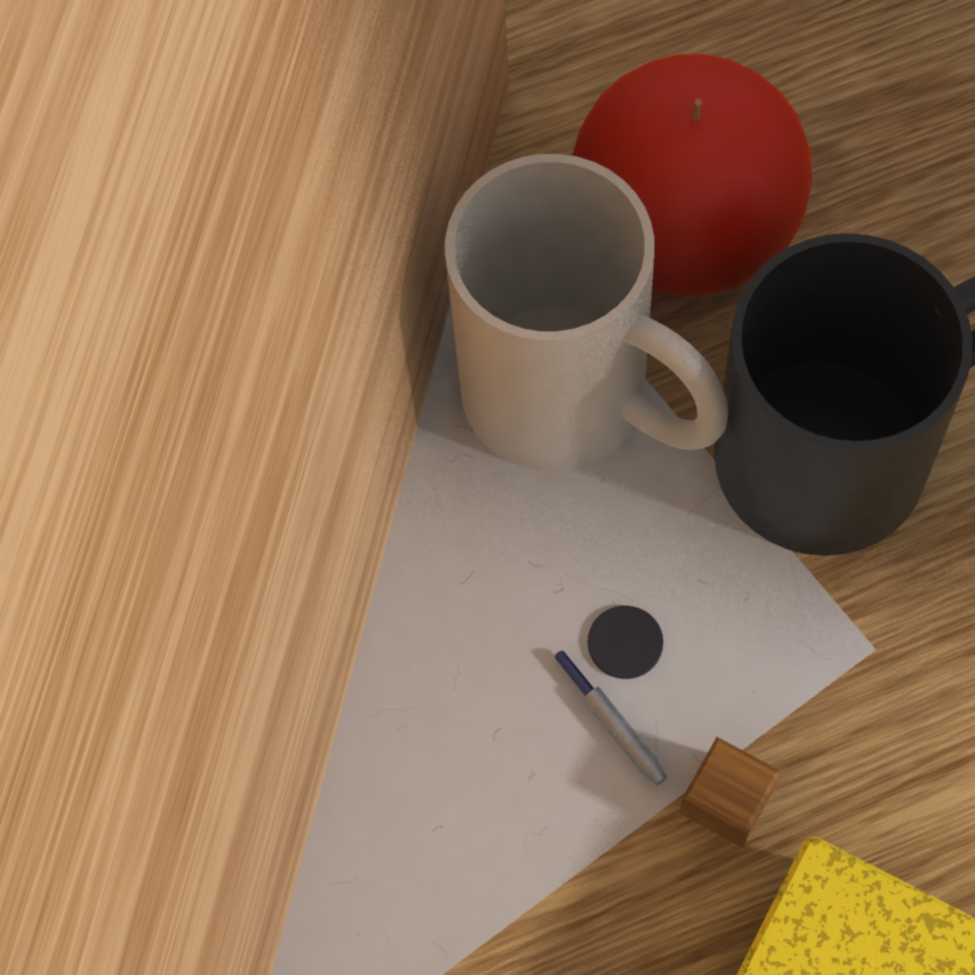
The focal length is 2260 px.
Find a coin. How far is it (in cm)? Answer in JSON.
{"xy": [625, 642], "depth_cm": 76.6}
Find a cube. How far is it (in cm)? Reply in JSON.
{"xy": [729, 792], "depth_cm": 72.4}
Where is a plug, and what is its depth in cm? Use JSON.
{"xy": [614, 722], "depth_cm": 75.1}
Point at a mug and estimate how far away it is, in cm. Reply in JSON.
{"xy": [558, 277], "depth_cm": 79.0}
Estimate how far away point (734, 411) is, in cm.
72.4
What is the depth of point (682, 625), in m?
0.77
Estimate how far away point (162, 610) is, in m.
0.50
